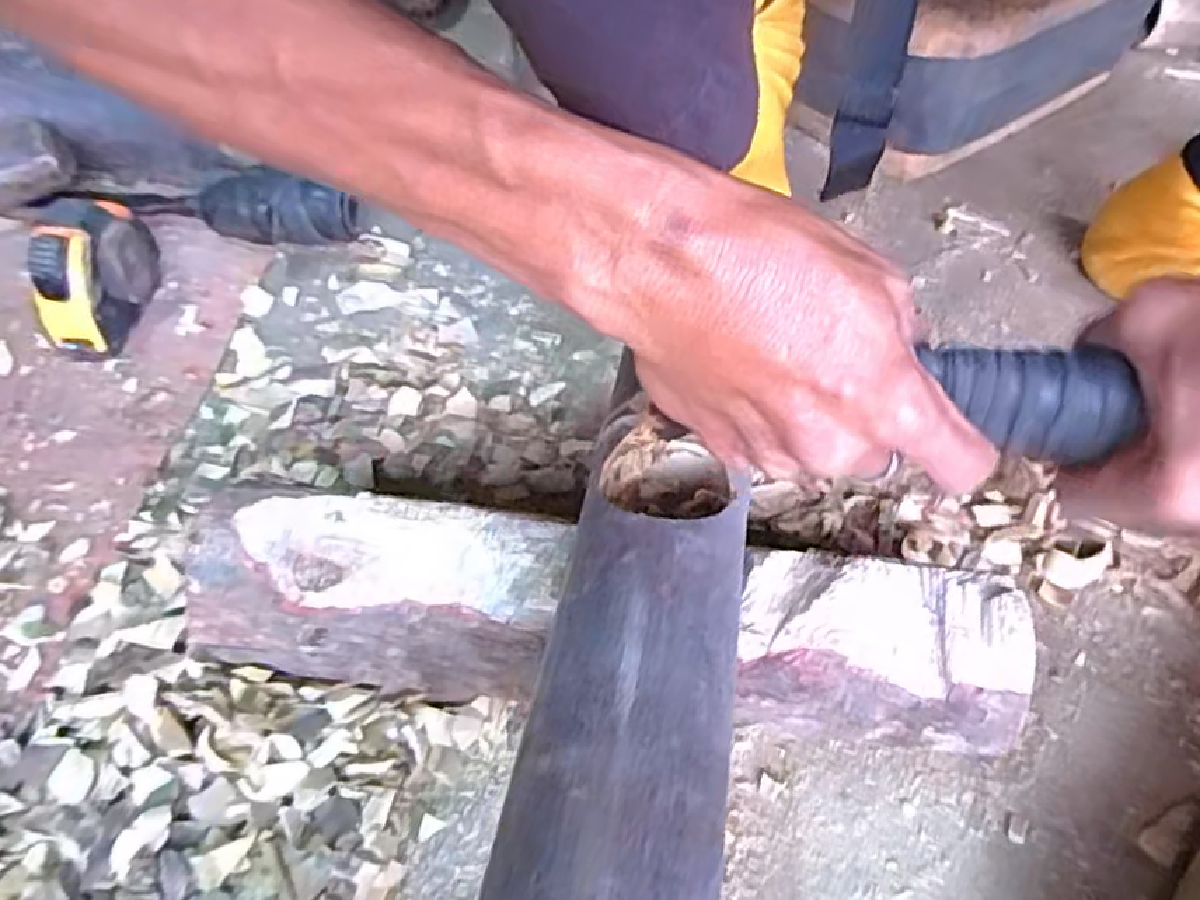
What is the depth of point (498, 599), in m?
0.30
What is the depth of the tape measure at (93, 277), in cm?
43.5
